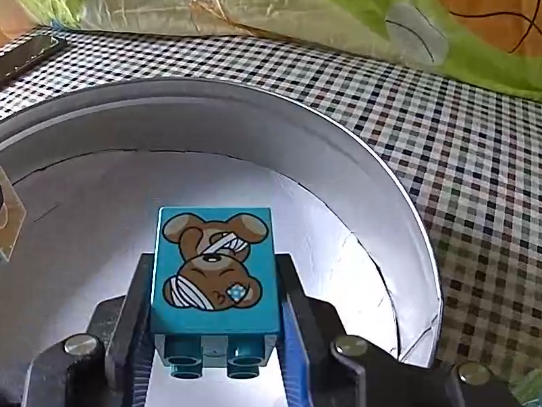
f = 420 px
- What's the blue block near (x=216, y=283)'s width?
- 0.031 m.
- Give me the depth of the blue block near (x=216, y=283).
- 0.099 m.
